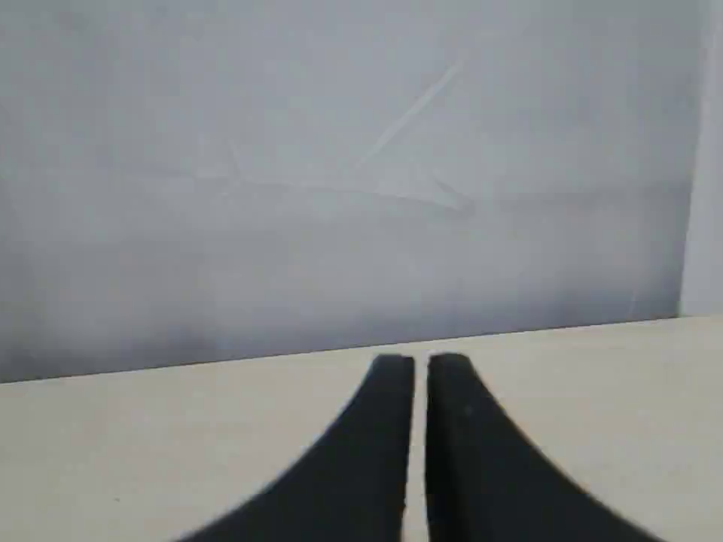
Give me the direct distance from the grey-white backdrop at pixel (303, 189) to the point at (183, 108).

~5.5 in

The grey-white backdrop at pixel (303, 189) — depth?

~27.4 in

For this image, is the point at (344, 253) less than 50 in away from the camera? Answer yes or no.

yes

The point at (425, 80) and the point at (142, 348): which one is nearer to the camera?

the point at (425, 80)

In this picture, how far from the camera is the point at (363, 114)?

~26.2 in

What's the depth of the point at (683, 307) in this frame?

~28.0 in

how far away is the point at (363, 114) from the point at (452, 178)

~4.4 in

